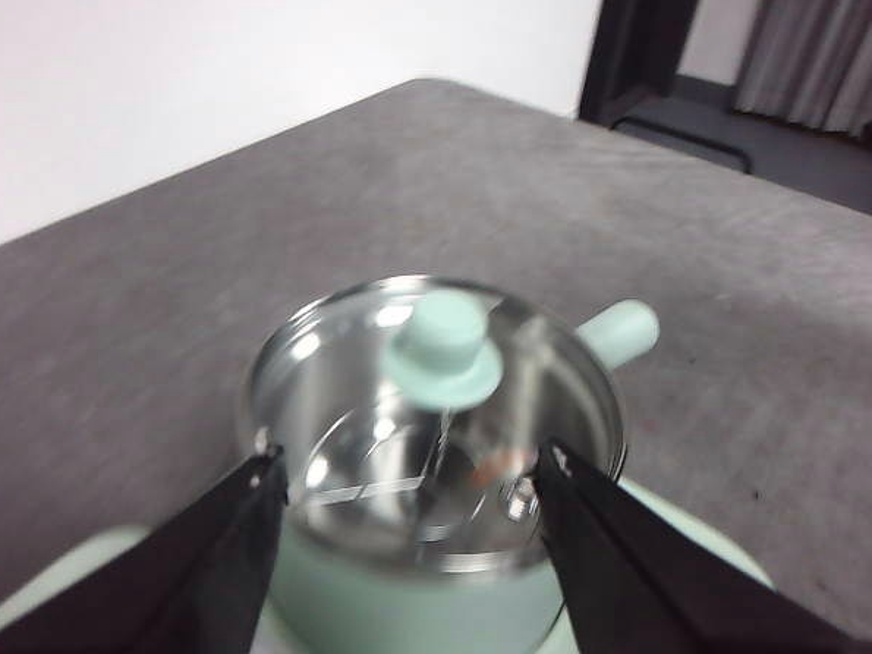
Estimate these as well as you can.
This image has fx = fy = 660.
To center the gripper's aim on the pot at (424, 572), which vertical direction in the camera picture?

Down

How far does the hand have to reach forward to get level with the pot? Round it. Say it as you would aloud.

Seven centimetres

